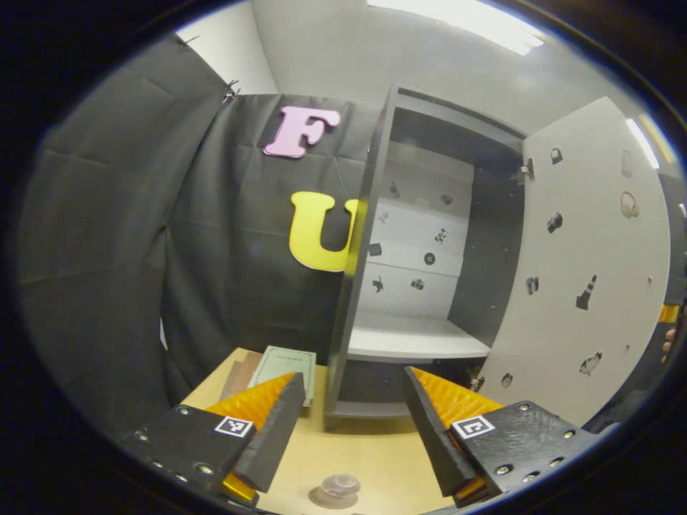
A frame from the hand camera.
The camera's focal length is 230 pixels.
Point (x=209, y=283) appears at a camera distance of 31.6in.
The camera's distance to point (x=169, y=216) is greater than its distance to the grey cabinet near (x=356, y=287) by 13.1in.
The estimated distance from point (x=266, y=183) to the grey cabinet near (x=356, y=287) is 27.3in.
